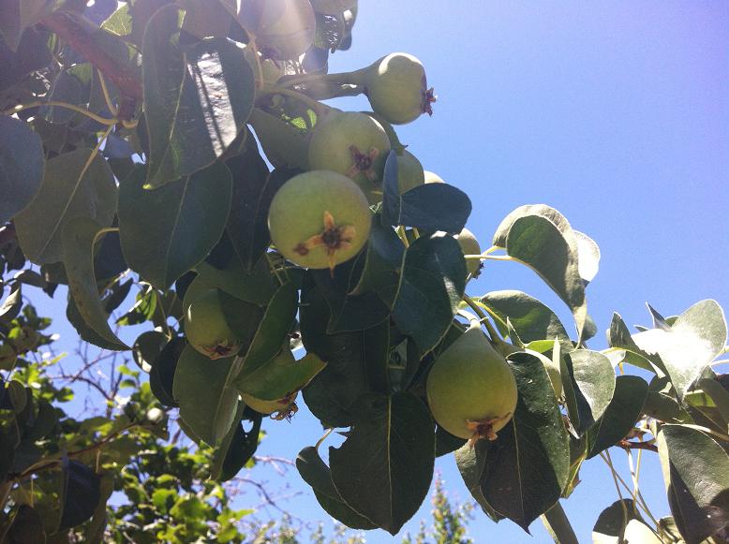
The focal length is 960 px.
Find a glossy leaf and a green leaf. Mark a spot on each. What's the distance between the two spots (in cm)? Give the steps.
Glossy leaf: pixel (190, 98), depth ≈ 39.1 cm
Green leaf: pixel (528, 449), depth ≈ 42.8 cm
Gap across the image ≈ 20.7 cm
Depth gap = 42.8 - 39.1 = 3.7 cm
Distance = √(gap across the image² + depth gap²) = √(20.7² + 3.7²) = 21.0 cm
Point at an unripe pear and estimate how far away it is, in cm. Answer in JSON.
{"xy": [471, 388], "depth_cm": 40.4}
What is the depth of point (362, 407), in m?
0.435
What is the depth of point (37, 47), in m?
0.564
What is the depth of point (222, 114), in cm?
38.5
